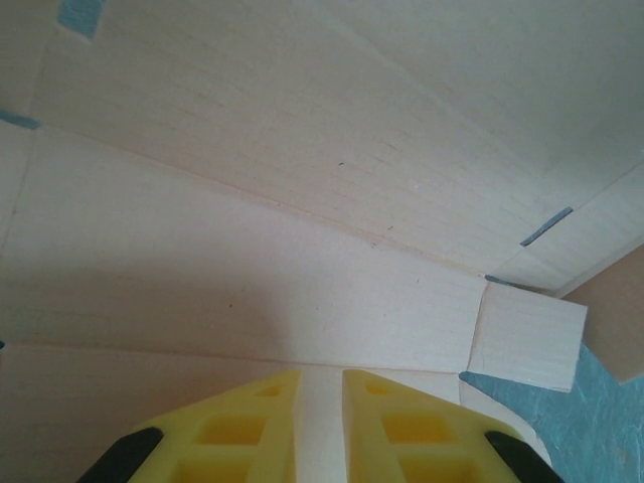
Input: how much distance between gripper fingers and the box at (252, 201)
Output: 0.048 m
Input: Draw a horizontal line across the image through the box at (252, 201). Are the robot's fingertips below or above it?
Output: below
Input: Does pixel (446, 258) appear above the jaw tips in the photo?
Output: yes
